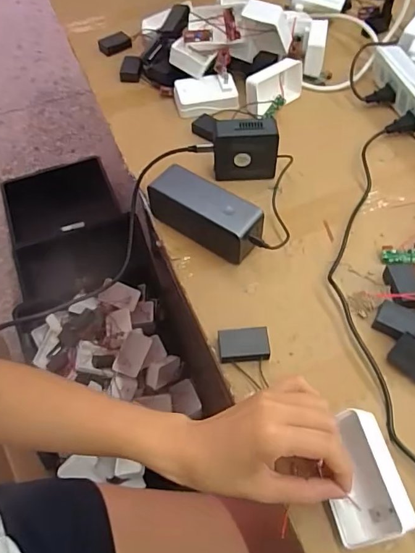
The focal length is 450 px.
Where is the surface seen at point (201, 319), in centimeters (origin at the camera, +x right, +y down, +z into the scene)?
(-0.6, 4.4, 46.7)

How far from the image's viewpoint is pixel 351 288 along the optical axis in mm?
475

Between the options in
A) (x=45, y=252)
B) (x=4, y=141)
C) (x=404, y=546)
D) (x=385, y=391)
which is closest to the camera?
(x=404, y=546)

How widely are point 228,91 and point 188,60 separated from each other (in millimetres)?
71

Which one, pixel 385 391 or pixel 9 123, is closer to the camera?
pixel 385 391

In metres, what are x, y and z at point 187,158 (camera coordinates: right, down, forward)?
(-0.025, -0.151, 0.571)

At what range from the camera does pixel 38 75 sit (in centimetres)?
190.2

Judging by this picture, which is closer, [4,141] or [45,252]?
[45,252]

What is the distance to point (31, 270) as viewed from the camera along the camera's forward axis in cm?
120.5

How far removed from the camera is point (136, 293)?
1081mm

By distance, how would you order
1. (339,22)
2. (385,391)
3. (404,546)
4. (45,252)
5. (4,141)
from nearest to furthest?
(404,546) < (385,391) < (339,22) < (45,252) < (4,141)

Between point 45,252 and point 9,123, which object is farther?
point 9,123

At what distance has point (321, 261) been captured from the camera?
0.493 m

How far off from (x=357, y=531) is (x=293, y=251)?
0.274m

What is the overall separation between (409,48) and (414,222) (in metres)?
0.293

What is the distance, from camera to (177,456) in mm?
352

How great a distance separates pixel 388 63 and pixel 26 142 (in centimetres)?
143.5

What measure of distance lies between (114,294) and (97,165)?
0.582 meters

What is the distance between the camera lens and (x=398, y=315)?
1.462 feet

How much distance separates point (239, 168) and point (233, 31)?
8.31 inches

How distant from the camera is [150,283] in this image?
110.4cm

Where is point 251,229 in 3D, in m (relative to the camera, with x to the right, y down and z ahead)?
(0.046, -0.049, 0.468)

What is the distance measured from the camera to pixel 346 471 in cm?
32.1
